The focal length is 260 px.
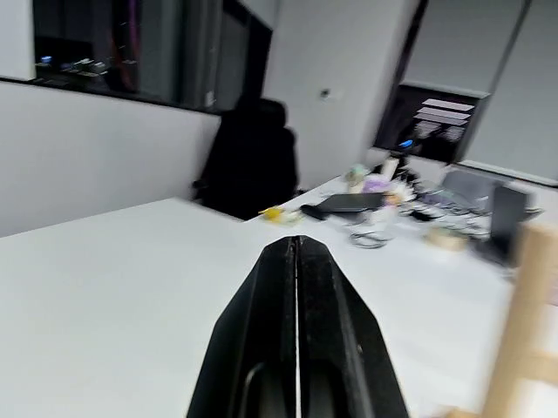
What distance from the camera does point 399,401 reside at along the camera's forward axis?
49mm

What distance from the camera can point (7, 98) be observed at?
0.799 m

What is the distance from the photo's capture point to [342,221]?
89.7 cm

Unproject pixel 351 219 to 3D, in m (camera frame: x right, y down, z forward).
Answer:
(0.228, -0.024, 0.940)

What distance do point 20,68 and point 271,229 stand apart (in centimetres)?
100.1

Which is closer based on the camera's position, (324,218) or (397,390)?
(397,390)

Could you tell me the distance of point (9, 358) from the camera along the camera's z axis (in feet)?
0.832

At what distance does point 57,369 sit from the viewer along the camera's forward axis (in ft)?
0.840

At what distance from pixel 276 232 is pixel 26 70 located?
102.0cm

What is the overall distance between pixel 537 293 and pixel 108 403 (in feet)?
1.149

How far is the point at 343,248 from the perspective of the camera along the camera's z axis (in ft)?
2.251

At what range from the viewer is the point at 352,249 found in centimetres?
69.3

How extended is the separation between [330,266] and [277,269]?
15 mm

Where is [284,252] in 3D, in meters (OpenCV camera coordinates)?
(-0.001, 0.008, 0.082)

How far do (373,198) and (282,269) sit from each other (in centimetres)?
100.7

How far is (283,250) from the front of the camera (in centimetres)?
8.3

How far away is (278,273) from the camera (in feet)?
0.236

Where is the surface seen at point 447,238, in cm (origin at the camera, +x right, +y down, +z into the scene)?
(51.2, 4.0, 85.1)

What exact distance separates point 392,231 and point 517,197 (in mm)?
402

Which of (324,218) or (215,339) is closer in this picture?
(215,339)
